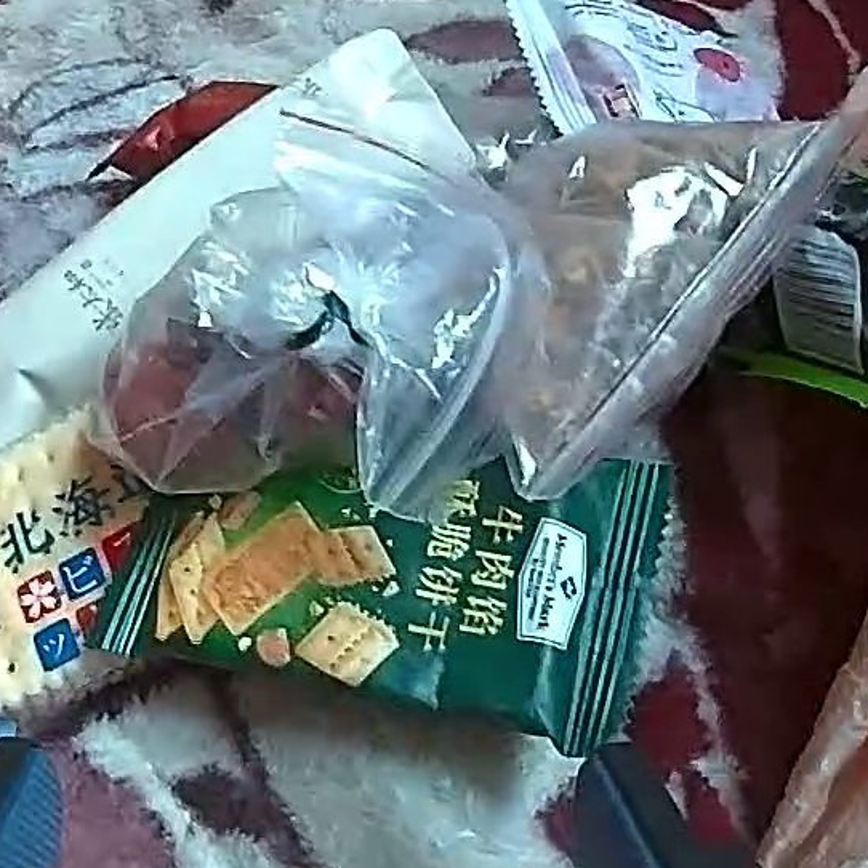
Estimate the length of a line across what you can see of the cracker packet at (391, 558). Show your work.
Real size ≈ 9.3 cm
Opposite edges: (150, 505), (644, 615)
Apparent size = √((644 − 150)² + (615 − 505)²) = 506 px
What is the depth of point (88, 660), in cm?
18.4
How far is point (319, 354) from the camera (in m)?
0.14
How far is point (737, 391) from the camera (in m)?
0.19
